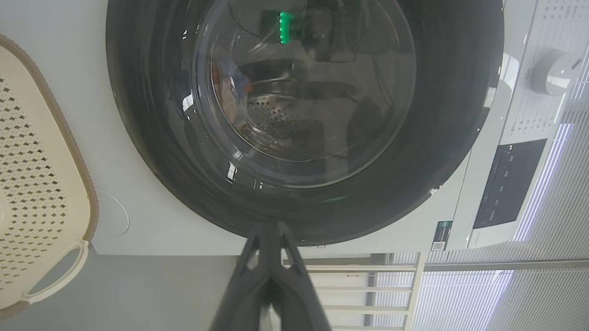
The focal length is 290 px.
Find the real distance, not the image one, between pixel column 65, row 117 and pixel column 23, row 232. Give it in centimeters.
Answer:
19 cm
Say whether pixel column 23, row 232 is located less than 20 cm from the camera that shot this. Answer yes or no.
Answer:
no
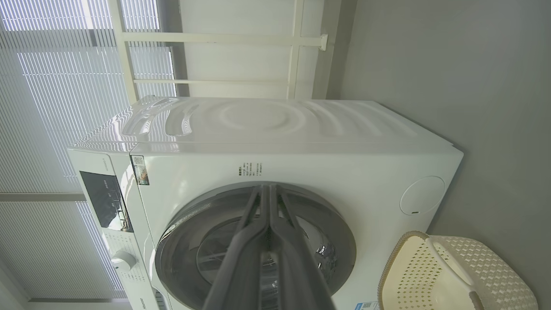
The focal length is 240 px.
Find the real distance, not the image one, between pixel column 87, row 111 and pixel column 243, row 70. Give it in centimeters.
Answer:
103 cm
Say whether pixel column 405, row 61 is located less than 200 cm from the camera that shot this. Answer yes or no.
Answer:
yes
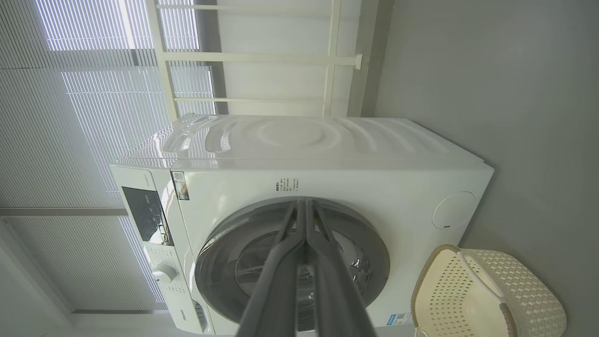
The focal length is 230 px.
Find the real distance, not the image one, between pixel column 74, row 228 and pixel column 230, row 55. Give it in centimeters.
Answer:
175 cm
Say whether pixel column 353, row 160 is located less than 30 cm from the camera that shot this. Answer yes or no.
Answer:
no
